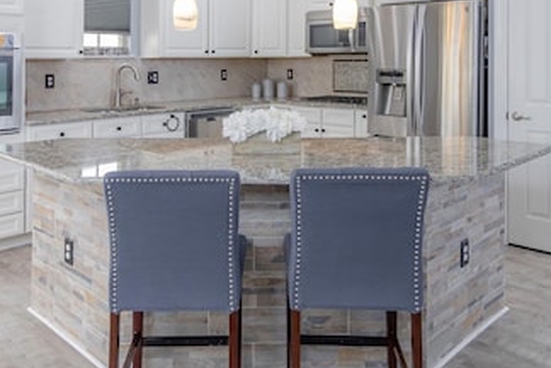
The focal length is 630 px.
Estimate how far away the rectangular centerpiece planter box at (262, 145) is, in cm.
266.8
